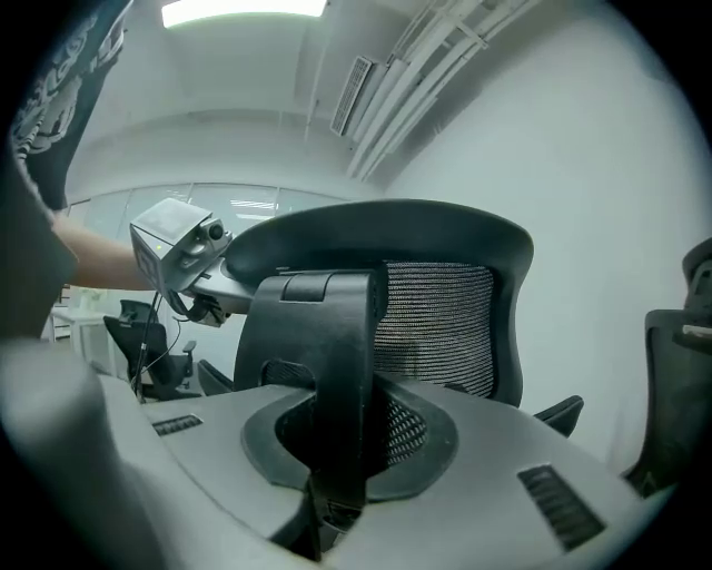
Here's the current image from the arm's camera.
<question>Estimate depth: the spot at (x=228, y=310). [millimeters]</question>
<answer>Approx. 169 millimeters.</answer>
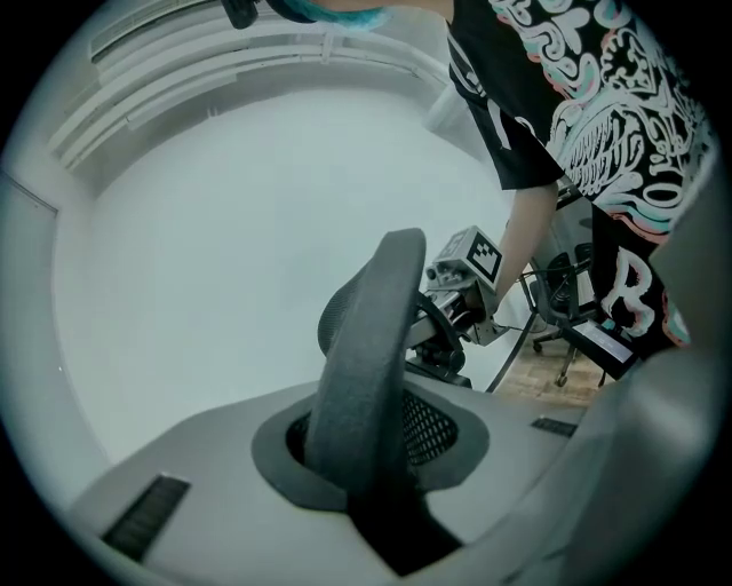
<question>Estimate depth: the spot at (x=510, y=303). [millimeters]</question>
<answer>Approx. 1078 millimeters.</answer>
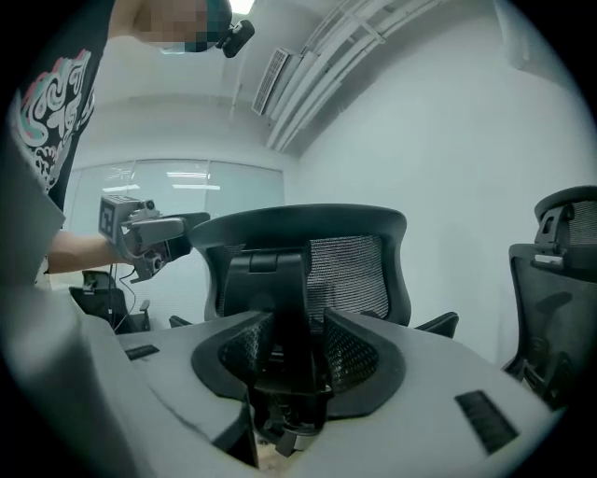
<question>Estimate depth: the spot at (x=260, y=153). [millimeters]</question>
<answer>Approx. 1894 millimeters.</answer>
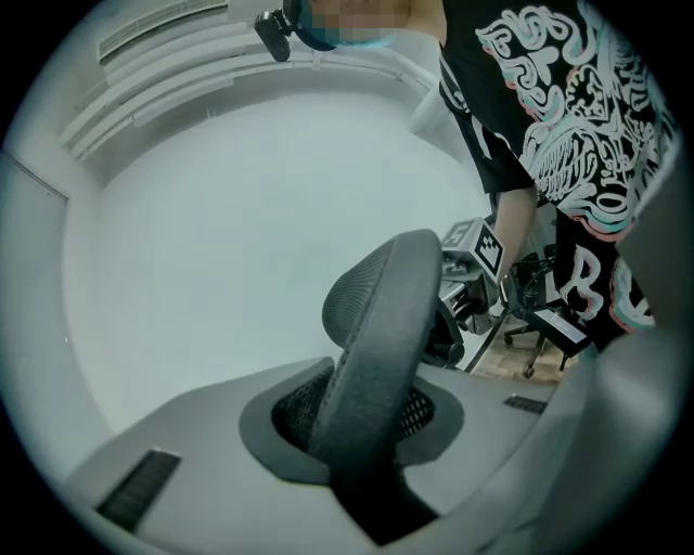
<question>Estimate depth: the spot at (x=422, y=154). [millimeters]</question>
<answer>Approx. 1147 millimeters.</answer>
